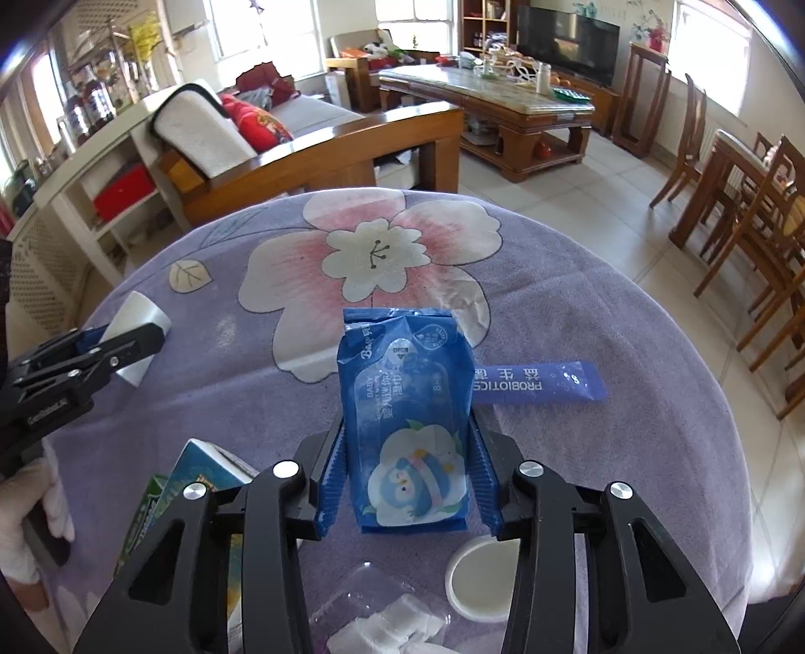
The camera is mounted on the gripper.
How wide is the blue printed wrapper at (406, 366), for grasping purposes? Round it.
4 centimeters
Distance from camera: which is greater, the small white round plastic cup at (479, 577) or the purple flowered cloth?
the purple flowered cloth
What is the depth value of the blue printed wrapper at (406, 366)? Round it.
11 centimeters
